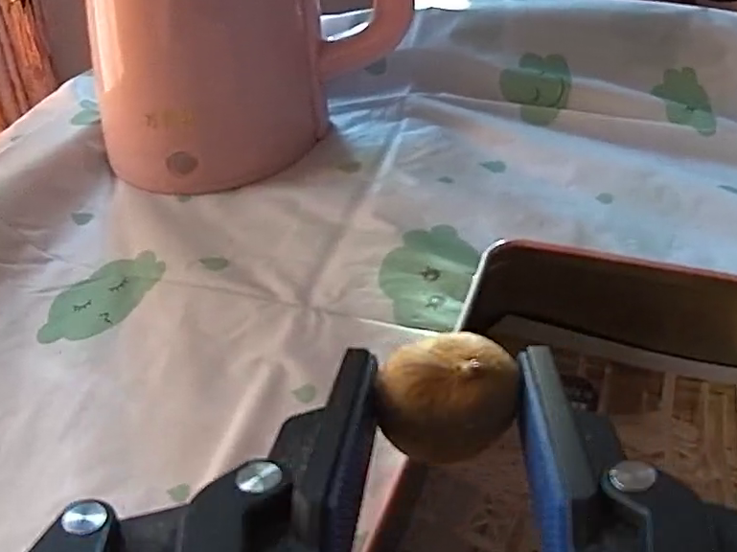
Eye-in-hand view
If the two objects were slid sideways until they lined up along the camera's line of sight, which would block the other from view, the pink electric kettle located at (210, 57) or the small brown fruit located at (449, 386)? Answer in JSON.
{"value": "the small brown fruit"}
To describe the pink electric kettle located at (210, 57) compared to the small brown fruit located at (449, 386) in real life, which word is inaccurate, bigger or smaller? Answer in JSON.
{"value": "smaller"}
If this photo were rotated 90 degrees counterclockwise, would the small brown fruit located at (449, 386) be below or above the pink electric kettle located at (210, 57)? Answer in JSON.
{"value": "above"}
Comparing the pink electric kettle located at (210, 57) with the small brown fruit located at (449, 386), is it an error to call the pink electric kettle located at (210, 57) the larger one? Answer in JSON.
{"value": "no"}
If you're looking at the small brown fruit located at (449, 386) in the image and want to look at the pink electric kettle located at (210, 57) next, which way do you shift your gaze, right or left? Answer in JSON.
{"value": "left"}
